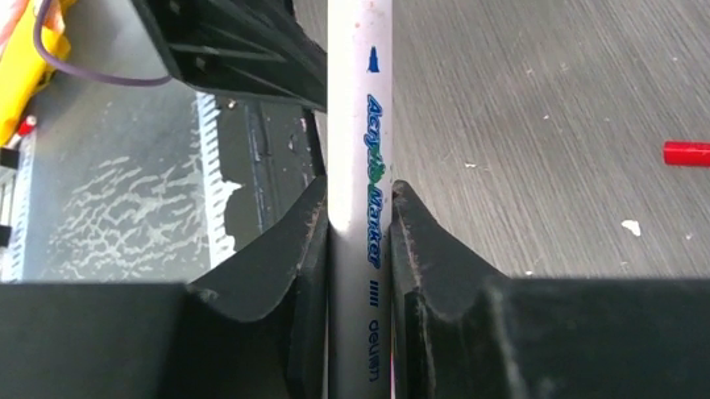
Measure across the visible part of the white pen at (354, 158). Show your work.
True span ≈ 1.2 cm
Opposite edges: (328, 158), (390, 158)
Span in the image = 390 - 328 = 62 px
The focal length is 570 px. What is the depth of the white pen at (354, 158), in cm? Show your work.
Depth = focal length × true span / span in the image = 570 × 1.2 / 62 = 11.0 cm
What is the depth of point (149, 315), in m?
0.033
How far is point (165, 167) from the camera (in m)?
0.574
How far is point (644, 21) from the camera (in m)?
0.334
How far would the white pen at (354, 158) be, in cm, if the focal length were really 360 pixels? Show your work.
Depth = focal length × true span / span in the image = 360 × 1.2 / 62 = 7.0 cm
